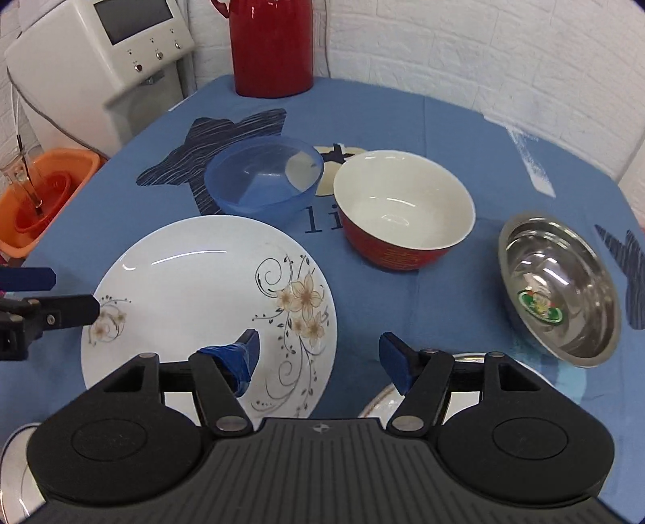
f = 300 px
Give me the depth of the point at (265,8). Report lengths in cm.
31.6
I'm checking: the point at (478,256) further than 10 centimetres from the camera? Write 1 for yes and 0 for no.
1
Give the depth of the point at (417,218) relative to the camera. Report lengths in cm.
25.5
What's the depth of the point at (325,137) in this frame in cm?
35.2
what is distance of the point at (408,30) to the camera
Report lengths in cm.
37.6
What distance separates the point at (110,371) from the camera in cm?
16.0
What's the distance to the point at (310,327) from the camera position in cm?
18.9
